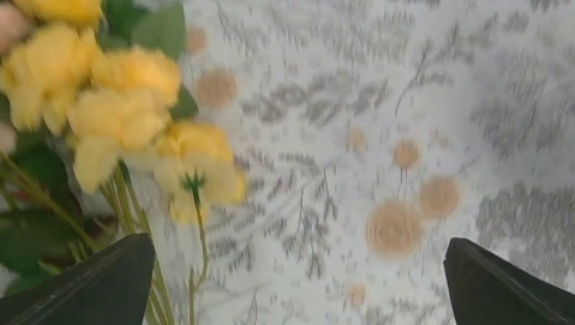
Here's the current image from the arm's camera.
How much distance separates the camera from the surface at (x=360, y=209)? 14.2 in.
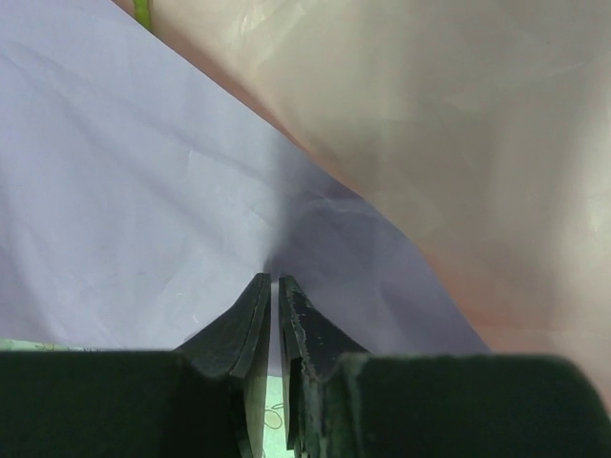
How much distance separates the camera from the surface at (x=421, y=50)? 4.7 in.
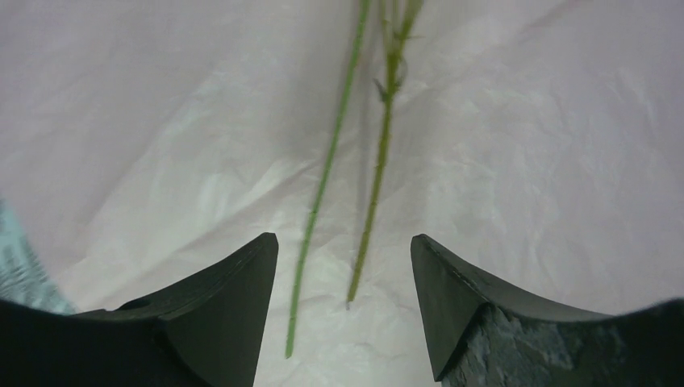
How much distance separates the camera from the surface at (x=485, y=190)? 11.0 in.
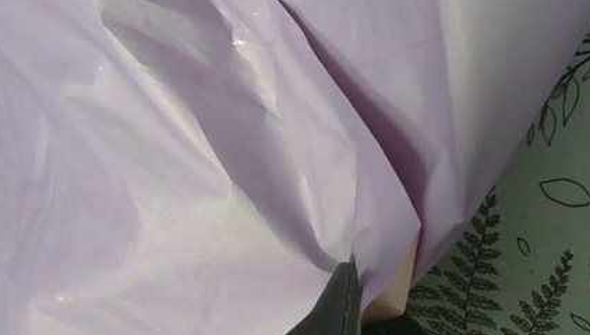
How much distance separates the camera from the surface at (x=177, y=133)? 6.9 in.
